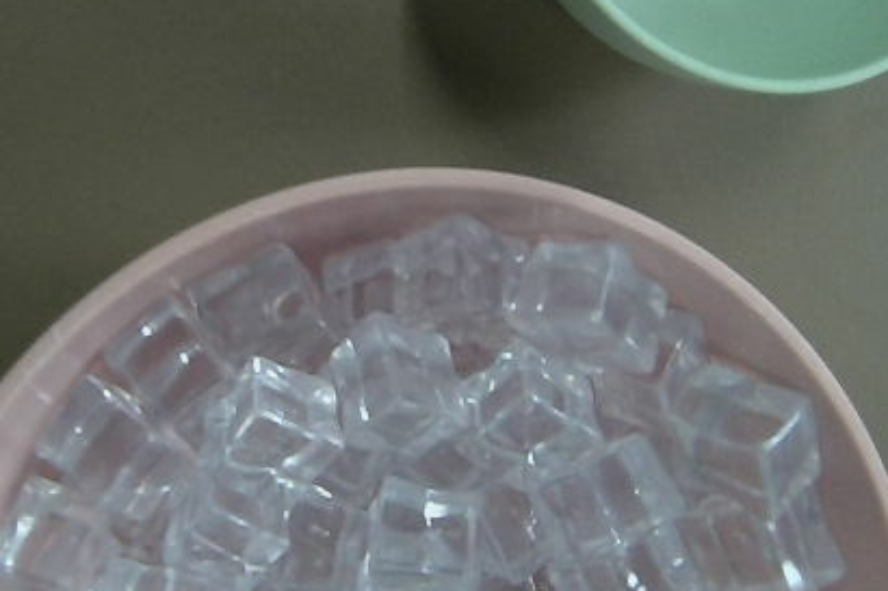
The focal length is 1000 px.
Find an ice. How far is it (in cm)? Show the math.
Pixel: (390, 371)
Endpoints: (382, 317), (410, 453)
Apparent size = √((410 − 382)² + (453 − 317)²) = 139 px
Physical size ≈ 3.1 cm
Depth = focal length × physical size / apparent size = 1000 × 3.1 / 139 = 22.3 cm
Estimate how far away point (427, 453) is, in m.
0.222
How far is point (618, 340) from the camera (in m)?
0.205
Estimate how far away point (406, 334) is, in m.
0.220
